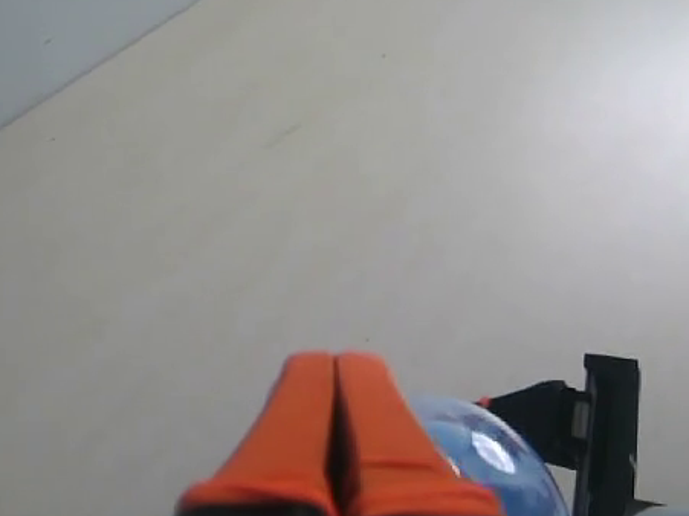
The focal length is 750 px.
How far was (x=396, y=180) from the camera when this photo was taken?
19.67 inches

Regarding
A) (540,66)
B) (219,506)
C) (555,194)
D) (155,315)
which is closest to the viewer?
(219,506)

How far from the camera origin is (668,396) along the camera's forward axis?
0.444 m

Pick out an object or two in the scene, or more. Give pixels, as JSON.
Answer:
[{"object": "bottle", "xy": [506, 469]}]

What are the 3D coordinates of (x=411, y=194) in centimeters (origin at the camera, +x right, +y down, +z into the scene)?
(4.5, -4.2, 49.6)

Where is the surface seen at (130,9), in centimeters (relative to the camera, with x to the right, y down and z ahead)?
(-14.7, -17.1, 50.9)

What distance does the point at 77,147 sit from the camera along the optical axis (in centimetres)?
47.9

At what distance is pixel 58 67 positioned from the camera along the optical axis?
49.0cm

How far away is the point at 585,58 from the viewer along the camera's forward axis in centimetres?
59.2

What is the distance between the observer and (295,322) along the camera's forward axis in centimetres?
43.4

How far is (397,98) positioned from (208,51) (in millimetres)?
143

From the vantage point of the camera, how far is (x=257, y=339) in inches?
16.77

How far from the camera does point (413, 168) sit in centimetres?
50.8

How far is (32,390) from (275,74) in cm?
27.2

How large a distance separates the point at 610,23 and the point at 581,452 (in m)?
0.451

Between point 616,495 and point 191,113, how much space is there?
35.8cm

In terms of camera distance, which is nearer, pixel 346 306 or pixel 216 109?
pixel 346 306

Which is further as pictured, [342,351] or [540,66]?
[540,66]
